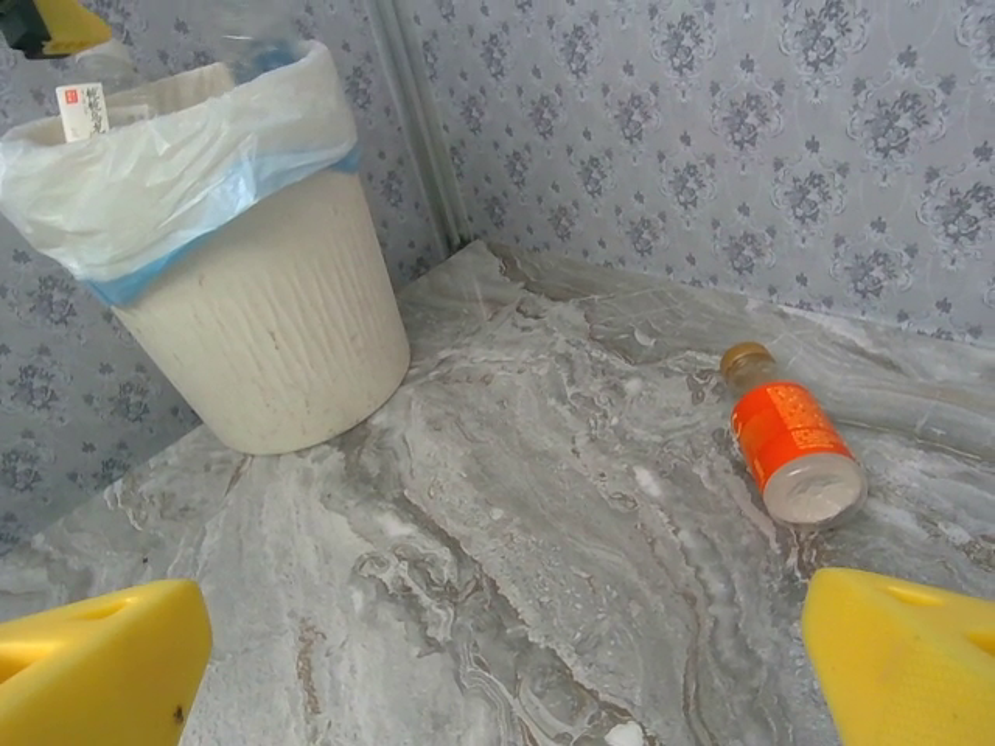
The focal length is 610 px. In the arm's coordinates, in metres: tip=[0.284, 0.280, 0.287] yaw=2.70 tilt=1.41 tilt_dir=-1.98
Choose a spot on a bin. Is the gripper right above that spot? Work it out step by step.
Bin: pixel (263, 311)
Where the gripper would land: below the image
Error right in the image ~ -0.215 m
Error up in the image ~ 0.365 m
Image right, in the arm's axes = (cos(yaw), sin(yaw)) = (cos(2.70), sin(2.70)) = (-0.904, 0.427)
Image up, in the arm's axes = (-sin(yaw), cos(yaw)) = (-0.427, -0.904)
Move = error right * image right + error up * image up = -0.215 * (-0.904, 0.427) + 0.365 * (-0.427, -0.904) = (0.039, -0.422) m
New position = tip + move = (0.284, 0.280) + (0.039, -0.422) = (0.323, -0.142) m
Length of the move = sqrt(0.039**2 + (-0.422)**2) = 0.424 m
Lined up (within 0.02 m)? 0.424 >= 0.02, so no
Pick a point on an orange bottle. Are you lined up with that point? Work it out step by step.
Orange bottle: pixel (795, 446)
Where the gripper would land: below the image
Error right in the image ~ 0.137 m
Error up in the image ~ 0.218 m
Image right, in the arm's axes = (cos(yaw), sin(yaw)) = (cos(2.70), sin(2.70)) = (-0.904, 0.427)
Image up, in the arm's axes = (-sin(yaw), cos(yaw)) = (-0.427, -0.904)
Move = error right * image right + error up * image up = 0.137 * (-0.904, 0.427) + 0.218 * (-0.427, -0.904) = (-0.217, -0.139) m
New position = tip + move = (0.284, 0.280) + (-0.217, -0.139) = (0.067, 0.141) m
Length of the move = sqrt((-0.217)**2 + (-0.139)**2) = 0.258 m
Lined up (within 0.02 m)? 0.258 >= 0.02, so no
